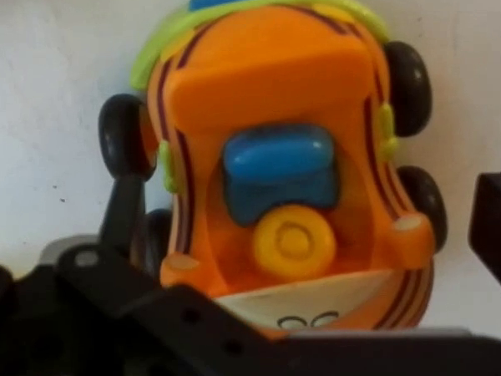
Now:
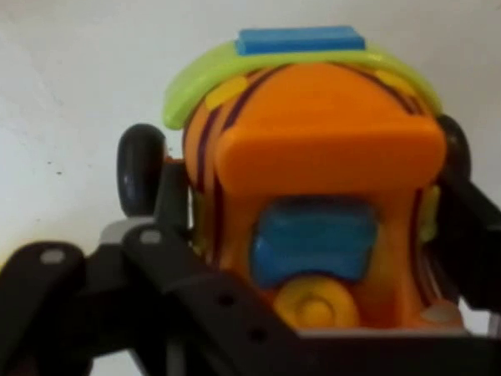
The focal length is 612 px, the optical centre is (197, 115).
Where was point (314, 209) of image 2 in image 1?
moved
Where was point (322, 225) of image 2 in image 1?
moved
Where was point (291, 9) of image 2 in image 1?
hidden
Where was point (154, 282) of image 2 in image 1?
on the gripper
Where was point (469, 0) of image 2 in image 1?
out of view
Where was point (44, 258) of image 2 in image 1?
on the gripper
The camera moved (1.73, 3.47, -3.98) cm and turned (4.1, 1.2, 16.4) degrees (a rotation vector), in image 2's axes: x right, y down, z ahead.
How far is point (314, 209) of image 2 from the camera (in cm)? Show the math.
Match in image 1: it moved, so can't triangulate
Depth ≈ 14.0 cm
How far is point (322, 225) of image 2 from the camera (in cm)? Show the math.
Match in image 1: it moved, so can't triangulate
Depth ≈ 13.8 cm
